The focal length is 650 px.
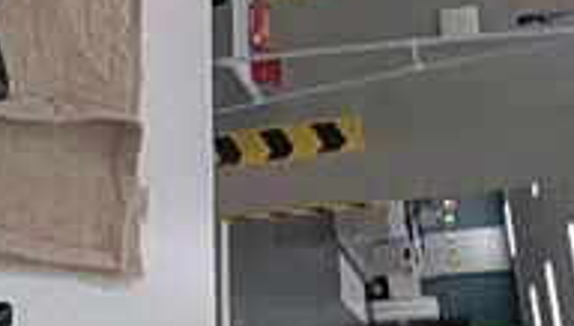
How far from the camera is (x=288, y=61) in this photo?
2387 mm

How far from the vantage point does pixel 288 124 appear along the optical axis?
7.572 feet

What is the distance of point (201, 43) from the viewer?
661mm

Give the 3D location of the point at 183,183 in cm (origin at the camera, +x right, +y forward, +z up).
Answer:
(-9.1, 56.3, -1.9)

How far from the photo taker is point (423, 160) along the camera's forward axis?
2.457 metres

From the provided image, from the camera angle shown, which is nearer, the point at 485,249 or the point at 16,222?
the point at 16,222

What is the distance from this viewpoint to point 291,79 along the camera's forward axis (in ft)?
7.688

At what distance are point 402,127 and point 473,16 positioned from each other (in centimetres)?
45.6

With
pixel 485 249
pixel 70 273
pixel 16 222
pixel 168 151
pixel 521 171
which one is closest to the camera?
pixel 16 222

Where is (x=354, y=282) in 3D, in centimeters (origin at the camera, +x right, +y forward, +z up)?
(78.3, 774.7, -143.1)

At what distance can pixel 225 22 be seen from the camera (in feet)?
8.302

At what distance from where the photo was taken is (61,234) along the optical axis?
0.351 meters

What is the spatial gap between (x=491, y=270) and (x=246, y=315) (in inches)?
500.06

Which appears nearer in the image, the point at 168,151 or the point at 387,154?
the point at 168,151

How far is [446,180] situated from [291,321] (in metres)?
2.094

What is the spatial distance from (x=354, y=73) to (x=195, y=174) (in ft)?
5.831

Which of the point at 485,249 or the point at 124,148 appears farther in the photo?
the point at 485,249

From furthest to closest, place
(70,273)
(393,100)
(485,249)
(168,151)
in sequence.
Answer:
(485,249) → (393,100) → (168,151) → (70,273)

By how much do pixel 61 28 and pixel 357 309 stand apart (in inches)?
298.00

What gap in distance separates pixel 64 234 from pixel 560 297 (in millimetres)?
10500

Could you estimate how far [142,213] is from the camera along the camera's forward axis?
456 millimetres

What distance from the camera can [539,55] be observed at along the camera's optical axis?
7.111 feet

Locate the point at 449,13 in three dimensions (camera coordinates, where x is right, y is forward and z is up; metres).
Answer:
(0.554, 2.306, 0.512)
